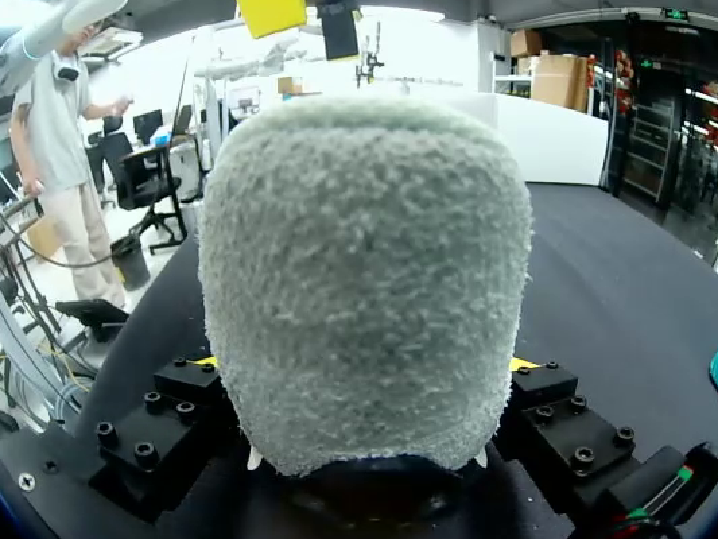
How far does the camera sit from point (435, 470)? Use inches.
1.9 inches

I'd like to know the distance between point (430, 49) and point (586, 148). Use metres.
4.517 metres

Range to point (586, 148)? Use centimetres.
37.6 centimetres

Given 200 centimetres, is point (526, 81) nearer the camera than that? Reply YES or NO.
NO

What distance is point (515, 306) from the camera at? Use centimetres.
5.2 centimetres

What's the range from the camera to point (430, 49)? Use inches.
135.1 inches

